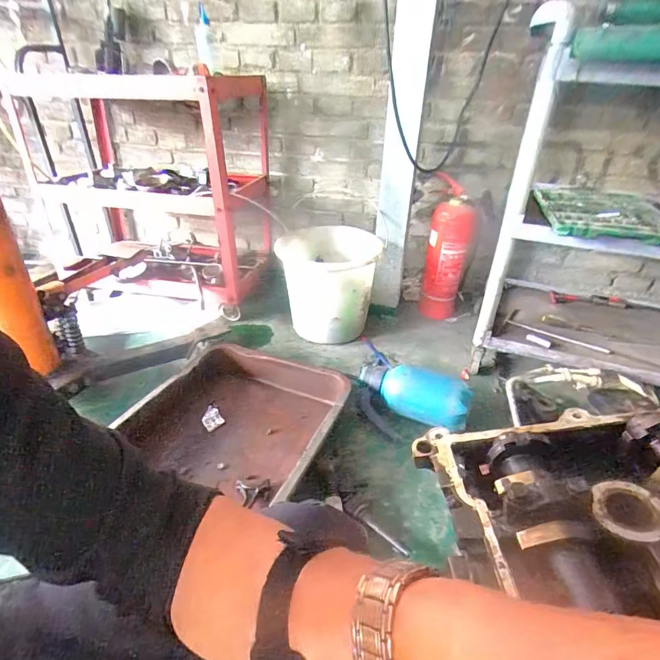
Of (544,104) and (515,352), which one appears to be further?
(515,352)

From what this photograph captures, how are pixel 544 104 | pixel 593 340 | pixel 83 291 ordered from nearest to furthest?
pixel 544 104 < pixel 593 340 < pixel 83 291

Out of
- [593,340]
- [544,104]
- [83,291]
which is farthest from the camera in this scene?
[83,291]

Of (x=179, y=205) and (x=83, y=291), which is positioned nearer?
(x=179, y=205)

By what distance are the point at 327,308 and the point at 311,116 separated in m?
0.638

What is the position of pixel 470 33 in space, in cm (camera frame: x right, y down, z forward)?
(41.1, -86.8, 116.9)

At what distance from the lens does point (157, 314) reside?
55.68 inches

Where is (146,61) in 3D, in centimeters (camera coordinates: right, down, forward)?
(-55.4, -81.0, 120.4)

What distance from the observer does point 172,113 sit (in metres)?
1.274

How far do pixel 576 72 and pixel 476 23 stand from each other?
0.517 metres

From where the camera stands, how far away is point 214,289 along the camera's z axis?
4.376ft

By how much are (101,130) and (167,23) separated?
0.497m

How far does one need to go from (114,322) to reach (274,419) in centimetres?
79.3

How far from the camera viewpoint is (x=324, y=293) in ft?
3.851

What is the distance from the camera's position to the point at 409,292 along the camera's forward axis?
1.560m

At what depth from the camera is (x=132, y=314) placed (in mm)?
1412

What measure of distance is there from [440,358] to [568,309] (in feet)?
1.534

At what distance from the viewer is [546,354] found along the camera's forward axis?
1.122m

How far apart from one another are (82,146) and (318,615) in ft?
5.712

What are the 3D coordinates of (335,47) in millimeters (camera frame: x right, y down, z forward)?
(17, -856, 1209)

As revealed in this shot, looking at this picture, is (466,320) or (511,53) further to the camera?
(466,320)

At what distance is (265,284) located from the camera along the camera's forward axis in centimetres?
148.6

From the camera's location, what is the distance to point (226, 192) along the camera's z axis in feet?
4.223
